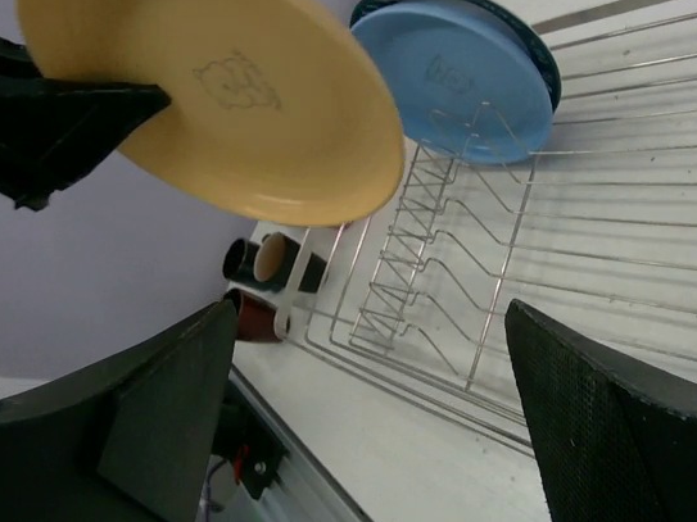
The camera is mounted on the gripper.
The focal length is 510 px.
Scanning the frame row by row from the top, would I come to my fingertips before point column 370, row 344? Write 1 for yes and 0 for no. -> 1.
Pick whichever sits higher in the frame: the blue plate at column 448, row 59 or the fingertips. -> The blue plate at column 448, row 59 is higher in the frame.
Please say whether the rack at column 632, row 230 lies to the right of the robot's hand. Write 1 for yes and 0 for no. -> 1
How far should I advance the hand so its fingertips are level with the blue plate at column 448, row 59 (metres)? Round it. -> I'd say 0.31 metres.
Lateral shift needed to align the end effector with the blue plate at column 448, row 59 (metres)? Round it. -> Best guess: 0.07 metres right.
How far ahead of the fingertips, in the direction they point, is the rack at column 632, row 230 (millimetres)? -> Roughly 167 millimetres ahead of the tips.
